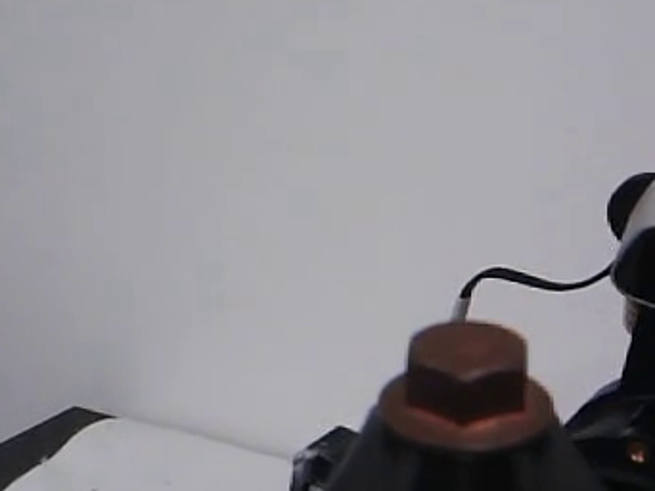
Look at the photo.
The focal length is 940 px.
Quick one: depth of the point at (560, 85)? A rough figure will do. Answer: ~25 inches.
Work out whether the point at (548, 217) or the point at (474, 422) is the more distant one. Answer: The point at (548, 217).
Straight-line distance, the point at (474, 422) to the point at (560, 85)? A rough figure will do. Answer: ~23 inches.
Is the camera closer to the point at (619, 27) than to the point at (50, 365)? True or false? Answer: True.
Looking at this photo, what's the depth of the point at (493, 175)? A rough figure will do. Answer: ~27 inches.
